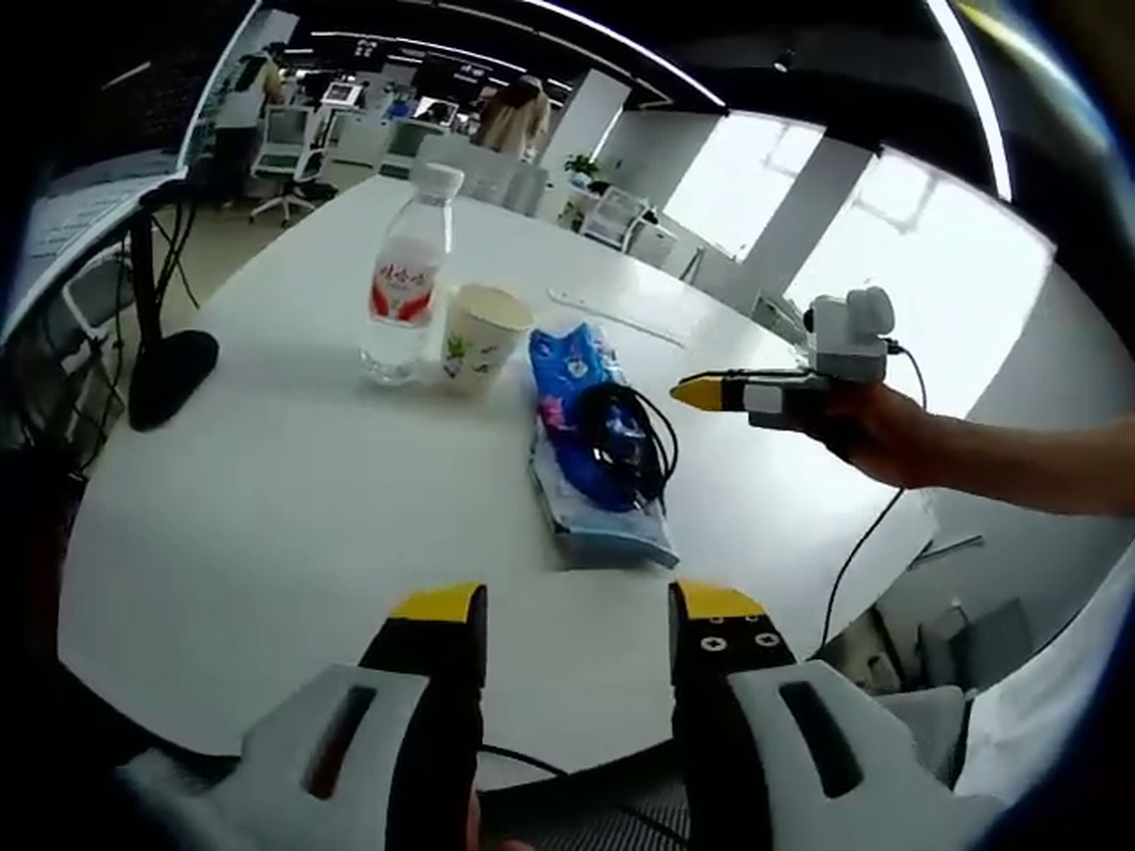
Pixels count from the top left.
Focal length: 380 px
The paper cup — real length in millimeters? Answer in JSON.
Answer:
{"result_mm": 91}
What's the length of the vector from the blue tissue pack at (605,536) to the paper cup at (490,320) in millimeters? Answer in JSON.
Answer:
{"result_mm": 188}
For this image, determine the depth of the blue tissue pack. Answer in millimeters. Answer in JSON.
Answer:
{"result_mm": 237}
